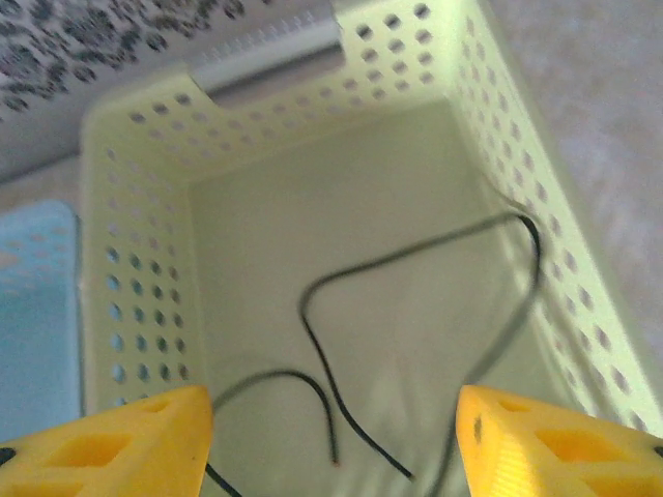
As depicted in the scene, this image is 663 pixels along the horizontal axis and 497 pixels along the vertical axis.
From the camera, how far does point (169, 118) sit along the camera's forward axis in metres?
0.23

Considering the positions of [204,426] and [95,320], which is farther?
[95,320]

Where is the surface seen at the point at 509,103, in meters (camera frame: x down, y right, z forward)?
(-0.064, 0.076, 0.173)

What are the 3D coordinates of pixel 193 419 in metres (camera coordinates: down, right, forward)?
(0.034, -0.028, 0.082)

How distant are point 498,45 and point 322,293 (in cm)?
15.3

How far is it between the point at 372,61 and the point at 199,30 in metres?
0.14

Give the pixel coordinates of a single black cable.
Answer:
[306,300]

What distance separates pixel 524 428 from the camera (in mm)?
70

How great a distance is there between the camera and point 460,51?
0.686 feet

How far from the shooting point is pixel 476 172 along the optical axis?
0.24 metres

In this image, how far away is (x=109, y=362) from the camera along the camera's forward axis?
184 mm

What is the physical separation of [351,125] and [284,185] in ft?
0.19

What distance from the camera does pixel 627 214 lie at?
0.22m

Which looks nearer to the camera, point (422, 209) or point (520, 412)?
point (520, 412)

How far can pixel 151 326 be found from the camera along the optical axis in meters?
0.22

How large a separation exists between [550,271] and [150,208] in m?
0.22

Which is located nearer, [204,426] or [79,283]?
[204,426]

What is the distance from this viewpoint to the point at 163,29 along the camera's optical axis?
0.27 metres
